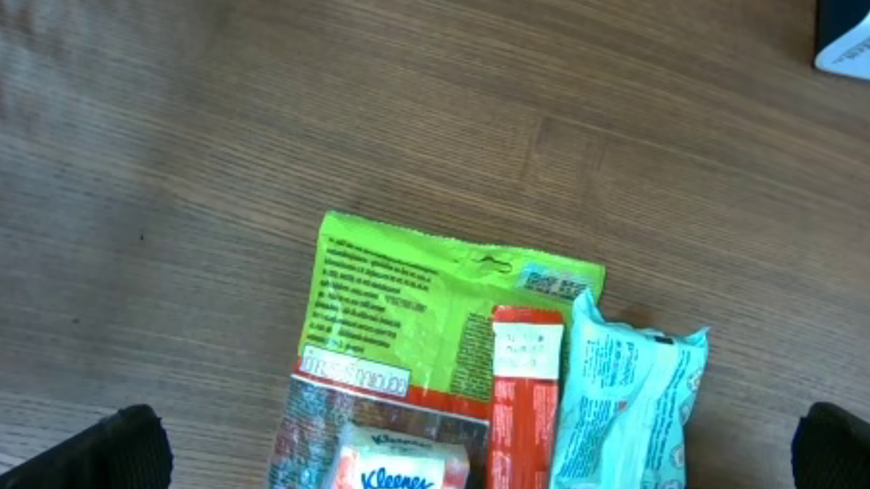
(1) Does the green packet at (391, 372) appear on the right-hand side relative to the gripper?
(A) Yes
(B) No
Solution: (B) No
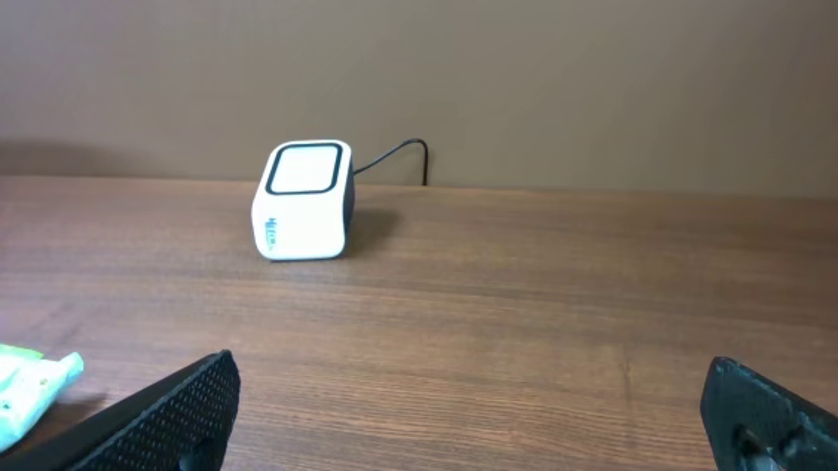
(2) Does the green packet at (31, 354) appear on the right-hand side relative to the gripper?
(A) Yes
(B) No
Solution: (B) No
